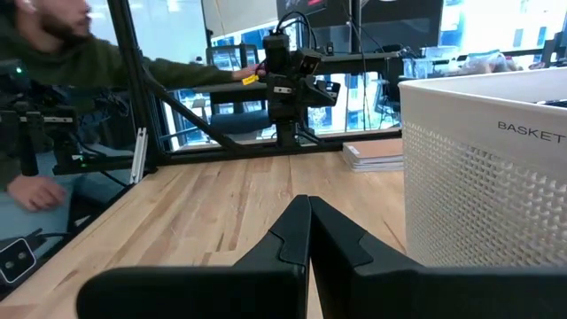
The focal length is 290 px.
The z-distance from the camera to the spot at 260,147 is 79.8 centimeters.
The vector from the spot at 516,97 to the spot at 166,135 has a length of 79.2 centimeters.
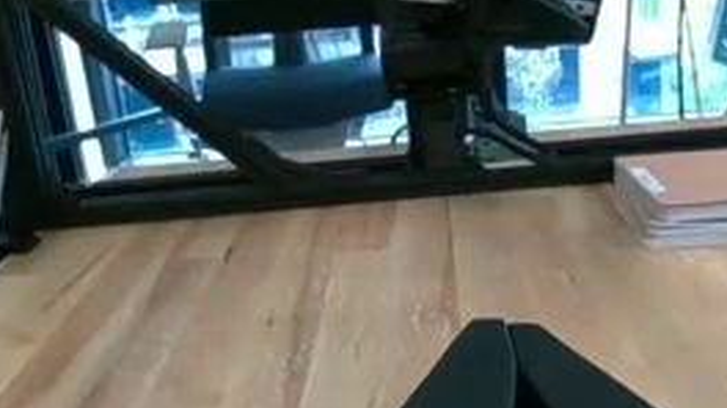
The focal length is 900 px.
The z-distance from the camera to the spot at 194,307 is 62.6 centimeters.
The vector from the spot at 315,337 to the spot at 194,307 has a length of 11.0 centimeters.
